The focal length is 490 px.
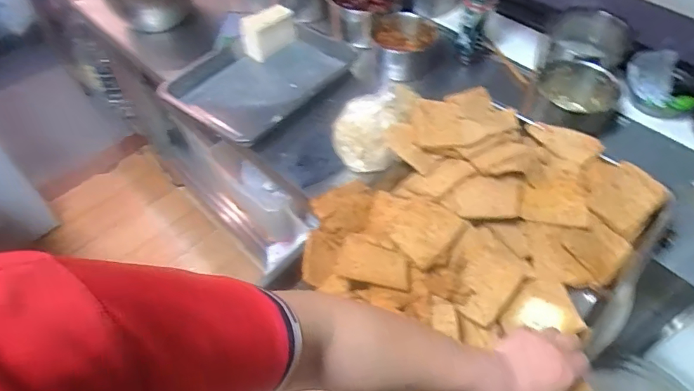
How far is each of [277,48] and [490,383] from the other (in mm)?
1020

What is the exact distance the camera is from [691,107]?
3.315 ft

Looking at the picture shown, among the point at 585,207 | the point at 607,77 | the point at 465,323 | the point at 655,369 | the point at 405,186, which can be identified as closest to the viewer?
the point at 465,323

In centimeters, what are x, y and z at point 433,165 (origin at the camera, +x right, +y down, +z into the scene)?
(15.3, -5.2, 86.4)

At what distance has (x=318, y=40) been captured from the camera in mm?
1246

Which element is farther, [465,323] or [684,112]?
[684,112]

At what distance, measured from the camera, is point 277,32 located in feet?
3.981

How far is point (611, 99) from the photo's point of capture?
3.298 feet

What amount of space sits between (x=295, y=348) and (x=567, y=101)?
926 mm

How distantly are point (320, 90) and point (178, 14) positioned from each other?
489mm

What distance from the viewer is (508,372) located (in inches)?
18.88

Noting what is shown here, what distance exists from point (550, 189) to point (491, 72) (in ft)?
1.499

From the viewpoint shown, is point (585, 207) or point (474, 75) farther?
point (474, 75)

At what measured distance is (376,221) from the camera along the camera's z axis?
73.9 centimetres

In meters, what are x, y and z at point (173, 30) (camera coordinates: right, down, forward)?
(-0.465, -0.442, 1.311)

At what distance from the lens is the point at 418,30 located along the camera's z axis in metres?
1.167

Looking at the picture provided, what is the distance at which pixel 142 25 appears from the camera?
1.310 meters

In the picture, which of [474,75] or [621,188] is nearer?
[621,188]

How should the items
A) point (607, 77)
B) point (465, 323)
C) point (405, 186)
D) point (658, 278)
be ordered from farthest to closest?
point (658, 278), point (607, 77), point (405, 186), point (465, 323)

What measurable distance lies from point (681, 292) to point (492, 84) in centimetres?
71.6

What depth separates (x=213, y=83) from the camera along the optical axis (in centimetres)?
120.4

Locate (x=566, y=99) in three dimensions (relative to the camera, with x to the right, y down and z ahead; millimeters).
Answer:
(479, -209, 1068)

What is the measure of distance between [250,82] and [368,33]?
1.058ft
